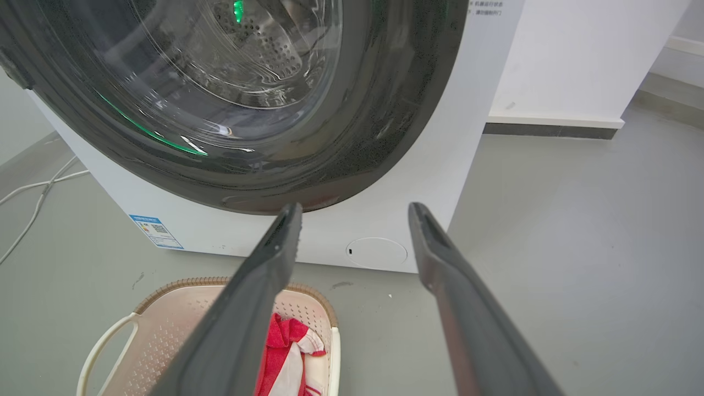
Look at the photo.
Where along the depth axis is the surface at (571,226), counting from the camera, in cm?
Approximately 66.5 cm.
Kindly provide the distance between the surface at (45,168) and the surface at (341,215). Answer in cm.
Approximately 121.6 cm.
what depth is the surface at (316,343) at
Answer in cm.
Approximately 46.2 cm.
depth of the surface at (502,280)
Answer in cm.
Approximately 57.3 cm.
